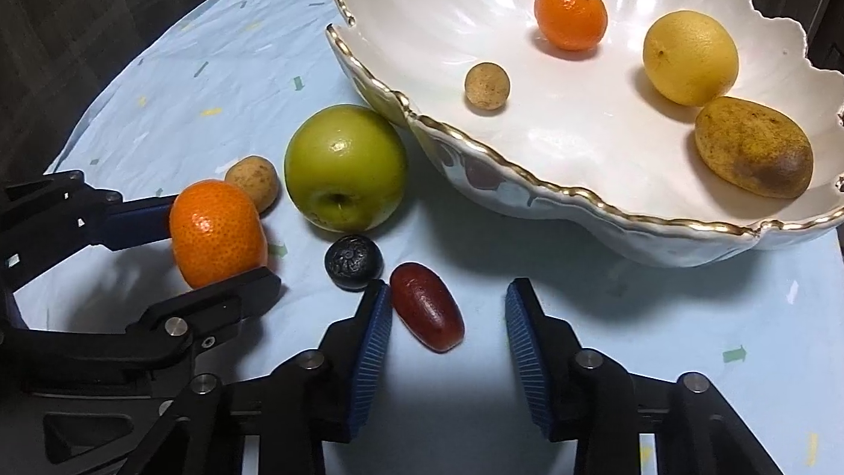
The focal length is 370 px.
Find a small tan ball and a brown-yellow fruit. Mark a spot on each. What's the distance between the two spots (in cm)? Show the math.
Small tan ball: pixel (487, 86), depth: about 16.5 cm
Brown-yellow fruit: pixel (754, 153), depth: about 10.8 cm
Gap across the image: about 10.7 cm
Depth gap = 16.5 - 10.8 = 5.7 cm
Total distance = sqrt(gap across the image^2 + depth gap^2) = sqrt(10.7^2 + 5.7^2) = 12.1 cm
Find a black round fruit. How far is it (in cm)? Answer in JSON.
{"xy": [353, 262], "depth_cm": 12.9}
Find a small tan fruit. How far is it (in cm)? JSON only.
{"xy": [253, 181], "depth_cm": 14.2}
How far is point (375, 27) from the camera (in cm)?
16.4
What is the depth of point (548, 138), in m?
0.17
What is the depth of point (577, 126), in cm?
17.1
